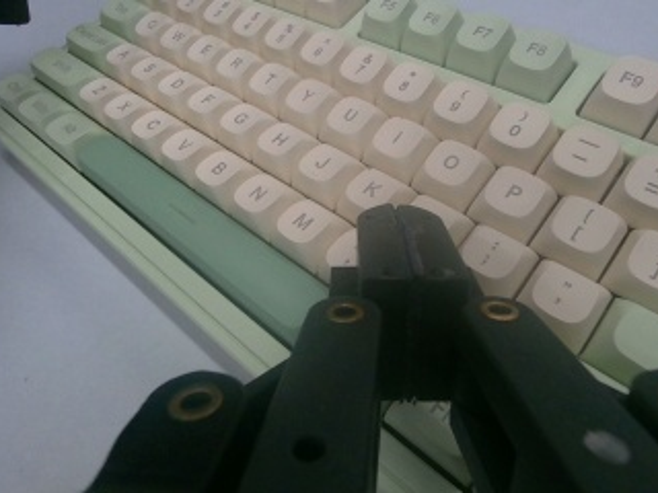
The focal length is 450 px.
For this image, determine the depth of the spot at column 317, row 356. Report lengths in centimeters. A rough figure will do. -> around 6 cm
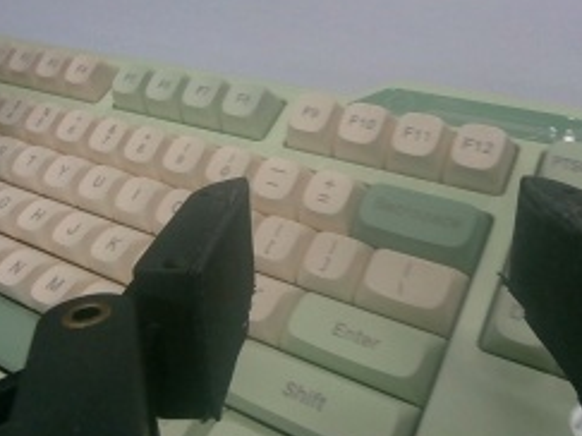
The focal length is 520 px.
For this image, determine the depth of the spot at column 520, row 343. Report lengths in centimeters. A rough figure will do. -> around 12 cm
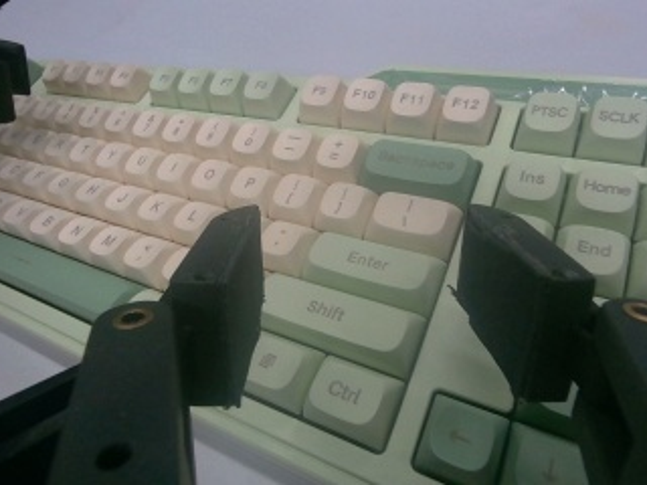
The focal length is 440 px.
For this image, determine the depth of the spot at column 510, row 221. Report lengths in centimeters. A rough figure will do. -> around 9 cm
